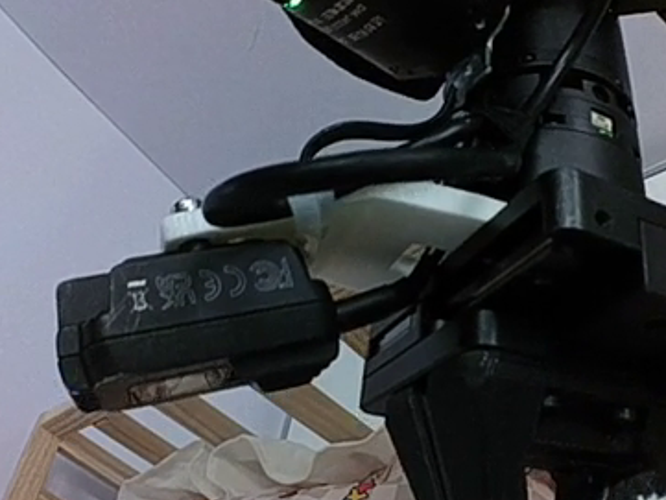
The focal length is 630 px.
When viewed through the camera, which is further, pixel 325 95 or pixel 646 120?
pixel 325 95

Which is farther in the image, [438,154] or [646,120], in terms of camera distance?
[646,120]

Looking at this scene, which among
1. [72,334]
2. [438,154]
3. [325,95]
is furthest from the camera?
[325,95]

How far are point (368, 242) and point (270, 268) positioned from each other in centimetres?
2.2

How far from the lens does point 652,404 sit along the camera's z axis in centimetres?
12.3

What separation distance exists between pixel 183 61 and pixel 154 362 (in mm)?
708

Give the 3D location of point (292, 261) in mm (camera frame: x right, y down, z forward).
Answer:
(-8, 2, 120)

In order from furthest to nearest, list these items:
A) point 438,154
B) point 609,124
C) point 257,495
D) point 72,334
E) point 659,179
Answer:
point 659,179
point 257,495
point 609,124
point 438,154
point 72,334

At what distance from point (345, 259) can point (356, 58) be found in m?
0.07

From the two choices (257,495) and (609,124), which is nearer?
(609,124)

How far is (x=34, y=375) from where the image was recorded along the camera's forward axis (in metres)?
0.60

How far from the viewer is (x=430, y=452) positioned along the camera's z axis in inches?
5.34

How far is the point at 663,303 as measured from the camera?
105mm

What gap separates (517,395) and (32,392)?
0.60 meters

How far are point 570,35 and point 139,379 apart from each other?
136 millimetres

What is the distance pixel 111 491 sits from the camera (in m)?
0.58

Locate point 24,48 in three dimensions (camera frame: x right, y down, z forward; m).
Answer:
(-0.416, -0.266, 0.744)

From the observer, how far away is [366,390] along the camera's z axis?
16.9 cm

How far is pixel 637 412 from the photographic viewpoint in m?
0.12

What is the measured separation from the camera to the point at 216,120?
2.607 ft

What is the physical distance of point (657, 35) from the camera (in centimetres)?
58.1

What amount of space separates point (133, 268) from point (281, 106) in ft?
2.21

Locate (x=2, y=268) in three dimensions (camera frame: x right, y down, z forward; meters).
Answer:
(-0.360, 0.017, 0.619)
